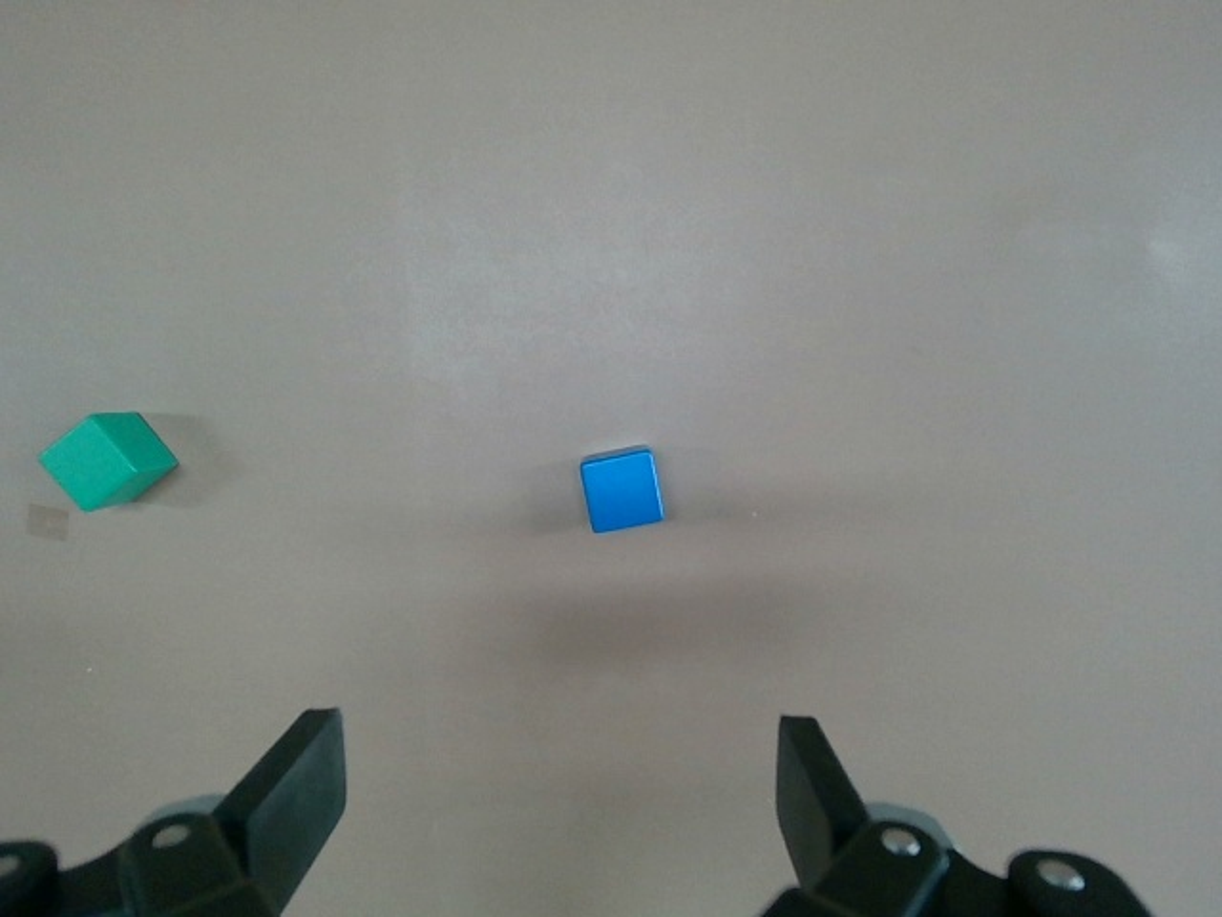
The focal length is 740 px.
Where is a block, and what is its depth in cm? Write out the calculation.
Position in the image: (107, 459)
Edges: (80, 425), (135, 495)
Size in the image = √((135 − 80)² + (495 − 425)²) = 89 px
True size ≈ 5.9 cm
Depth = focal length × true size / size in the image = 740 × 5.9 / 89 = 49.1 cm
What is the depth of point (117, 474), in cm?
49.5
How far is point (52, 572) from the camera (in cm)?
55.2
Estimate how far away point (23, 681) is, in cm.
56.2
